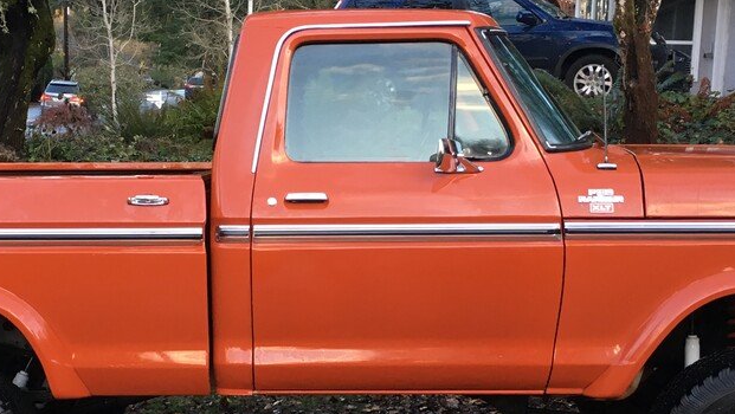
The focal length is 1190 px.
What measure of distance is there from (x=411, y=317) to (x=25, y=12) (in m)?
9.31

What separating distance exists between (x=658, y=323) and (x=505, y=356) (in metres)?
0.58

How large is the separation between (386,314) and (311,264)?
13.6 inches

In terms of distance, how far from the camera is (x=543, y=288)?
4.57 meters

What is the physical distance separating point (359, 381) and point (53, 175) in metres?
1.50

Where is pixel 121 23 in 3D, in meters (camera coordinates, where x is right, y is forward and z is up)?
(-6.48, 31.33, 4.83)

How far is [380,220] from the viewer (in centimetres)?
453

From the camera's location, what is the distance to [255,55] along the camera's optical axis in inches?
188

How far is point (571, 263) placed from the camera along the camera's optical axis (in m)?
4.56

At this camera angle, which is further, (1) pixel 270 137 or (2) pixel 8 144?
(2) pixel 8 144

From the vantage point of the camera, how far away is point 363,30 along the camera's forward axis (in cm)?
477

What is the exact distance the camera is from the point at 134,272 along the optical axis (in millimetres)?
4493

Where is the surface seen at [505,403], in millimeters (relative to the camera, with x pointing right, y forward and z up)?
(578, 4990, -825)

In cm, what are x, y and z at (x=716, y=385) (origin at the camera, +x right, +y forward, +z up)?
(132, 455, -68)

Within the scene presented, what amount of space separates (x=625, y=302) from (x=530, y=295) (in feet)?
1.17

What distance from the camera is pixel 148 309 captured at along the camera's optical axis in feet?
14.8

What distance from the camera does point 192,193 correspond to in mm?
4511

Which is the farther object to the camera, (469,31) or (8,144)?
(8,144)

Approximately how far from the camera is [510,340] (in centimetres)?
460

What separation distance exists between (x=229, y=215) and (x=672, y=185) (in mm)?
1687
